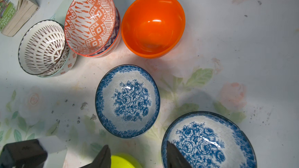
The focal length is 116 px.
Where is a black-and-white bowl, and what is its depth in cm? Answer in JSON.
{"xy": [44, 47], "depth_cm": 28.2}
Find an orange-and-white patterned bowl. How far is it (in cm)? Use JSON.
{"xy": [91, 21], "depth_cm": 25.9}
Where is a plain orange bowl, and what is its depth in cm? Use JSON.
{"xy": [152, 24], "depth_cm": 24.8}
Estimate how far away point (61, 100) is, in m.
0.297
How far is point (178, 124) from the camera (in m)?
0.192
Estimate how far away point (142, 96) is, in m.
0.239
